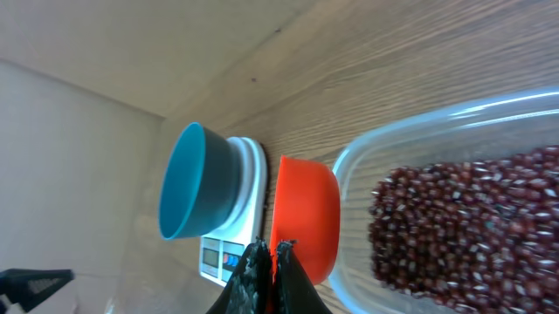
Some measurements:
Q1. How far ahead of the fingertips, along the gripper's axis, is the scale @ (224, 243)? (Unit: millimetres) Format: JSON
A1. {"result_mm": 251}

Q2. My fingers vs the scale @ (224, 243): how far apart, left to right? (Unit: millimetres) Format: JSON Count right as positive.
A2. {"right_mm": -80}

